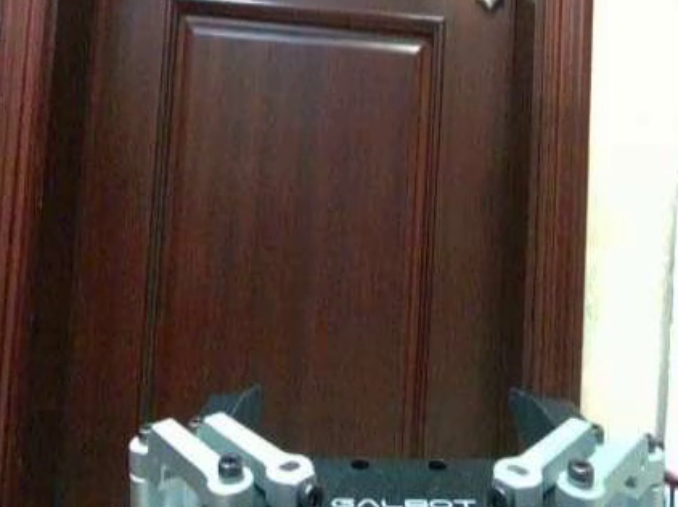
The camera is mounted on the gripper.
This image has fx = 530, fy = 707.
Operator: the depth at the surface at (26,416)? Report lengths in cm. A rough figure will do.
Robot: 75cm
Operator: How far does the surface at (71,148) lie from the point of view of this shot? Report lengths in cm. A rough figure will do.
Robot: 81cm
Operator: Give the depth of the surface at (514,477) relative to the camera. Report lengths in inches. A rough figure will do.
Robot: 5in
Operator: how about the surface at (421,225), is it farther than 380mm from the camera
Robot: yep
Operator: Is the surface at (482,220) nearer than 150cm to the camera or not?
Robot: yep
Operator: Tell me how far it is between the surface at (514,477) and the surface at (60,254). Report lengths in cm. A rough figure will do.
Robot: 81cm
